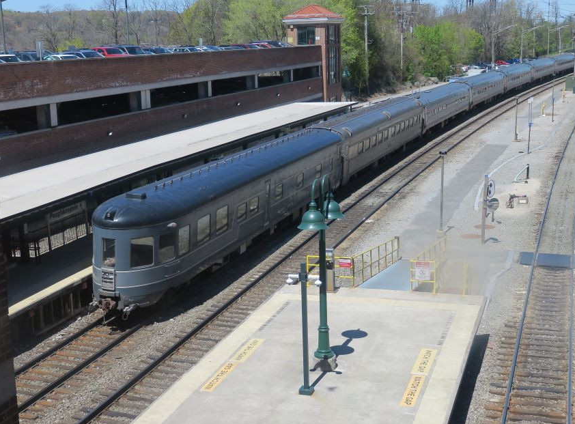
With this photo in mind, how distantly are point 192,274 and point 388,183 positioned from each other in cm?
1694

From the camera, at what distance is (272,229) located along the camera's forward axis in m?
24.8

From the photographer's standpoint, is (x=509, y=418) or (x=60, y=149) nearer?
(x=509, y=418)

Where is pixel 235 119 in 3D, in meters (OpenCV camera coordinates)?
(-2.81, -4.97, 38.56)

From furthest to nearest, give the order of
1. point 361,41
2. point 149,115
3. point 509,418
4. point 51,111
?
1. point 361,41
2. point 149,115
3. point 51,111
4. point 509,418

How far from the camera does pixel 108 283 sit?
16954 mm

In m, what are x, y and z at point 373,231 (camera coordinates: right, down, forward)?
(3.12, 0.69, 25.74)

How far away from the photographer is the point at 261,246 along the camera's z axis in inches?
947

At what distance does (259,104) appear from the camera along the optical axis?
147ft

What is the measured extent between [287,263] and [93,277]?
22.0 ft

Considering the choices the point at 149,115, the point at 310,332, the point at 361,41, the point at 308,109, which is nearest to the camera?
the point at 310,332

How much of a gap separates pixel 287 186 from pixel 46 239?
7.93m

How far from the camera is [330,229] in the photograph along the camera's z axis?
2638cm

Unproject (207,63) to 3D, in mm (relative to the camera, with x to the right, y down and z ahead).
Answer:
(-4290, -7966, 38331)

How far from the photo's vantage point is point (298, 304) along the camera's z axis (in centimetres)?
1765

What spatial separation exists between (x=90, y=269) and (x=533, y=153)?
28.7 meters

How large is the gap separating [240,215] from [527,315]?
8487 millimetres

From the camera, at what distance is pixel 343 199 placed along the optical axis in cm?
3082

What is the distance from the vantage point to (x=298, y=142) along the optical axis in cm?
2656

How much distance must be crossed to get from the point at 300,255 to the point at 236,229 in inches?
118

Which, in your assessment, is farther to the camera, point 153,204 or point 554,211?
point 554,211

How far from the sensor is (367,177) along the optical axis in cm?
3515

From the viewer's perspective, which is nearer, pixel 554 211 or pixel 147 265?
pixel 147 265
